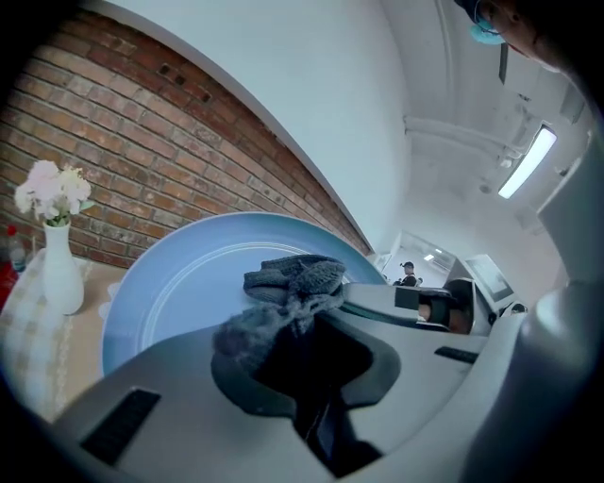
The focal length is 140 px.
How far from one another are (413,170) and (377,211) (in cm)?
184.8

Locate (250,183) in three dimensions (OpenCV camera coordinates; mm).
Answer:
(-253, -277, 645)

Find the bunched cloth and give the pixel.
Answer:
(288, 288)

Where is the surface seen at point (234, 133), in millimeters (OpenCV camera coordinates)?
(-285, -449, 483)

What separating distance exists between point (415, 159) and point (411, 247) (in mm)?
3198

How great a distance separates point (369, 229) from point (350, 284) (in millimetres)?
1831

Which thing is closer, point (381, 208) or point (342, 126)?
point (342, 126)

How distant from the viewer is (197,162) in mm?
447

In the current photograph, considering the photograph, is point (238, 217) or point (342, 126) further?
point (342, 126)

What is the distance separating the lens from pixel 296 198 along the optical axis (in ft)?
2.938

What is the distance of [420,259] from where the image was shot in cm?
401.3

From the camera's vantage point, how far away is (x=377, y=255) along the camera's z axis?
9.653ft

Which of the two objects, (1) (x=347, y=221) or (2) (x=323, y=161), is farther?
(1) (x=347, y=221)

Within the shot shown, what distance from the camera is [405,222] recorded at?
2.874 m

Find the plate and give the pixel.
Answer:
(180,284)

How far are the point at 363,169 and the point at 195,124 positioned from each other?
3.691ft

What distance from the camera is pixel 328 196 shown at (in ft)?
3.640

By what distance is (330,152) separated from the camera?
0.716 meters

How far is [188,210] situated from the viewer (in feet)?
1.647
